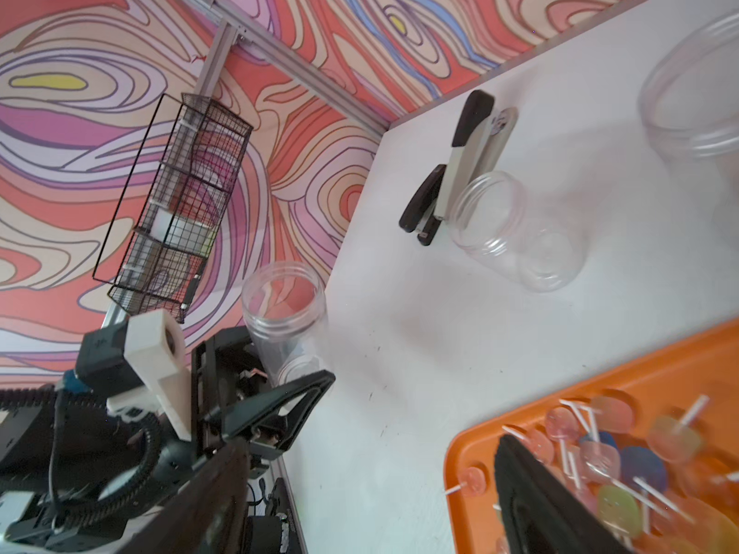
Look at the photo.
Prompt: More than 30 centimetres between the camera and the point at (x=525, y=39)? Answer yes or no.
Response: Yes.

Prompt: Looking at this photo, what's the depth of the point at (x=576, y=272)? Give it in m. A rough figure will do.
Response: 0.26 metres.

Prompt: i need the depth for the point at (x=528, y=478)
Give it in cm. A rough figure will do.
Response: 7 centimetres.

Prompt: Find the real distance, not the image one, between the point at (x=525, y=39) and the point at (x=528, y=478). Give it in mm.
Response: 527 millimetres.

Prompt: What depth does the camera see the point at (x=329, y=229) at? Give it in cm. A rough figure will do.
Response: 80 centimetres.

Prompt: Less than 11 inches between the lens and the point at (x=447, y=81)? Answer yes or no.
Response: No.

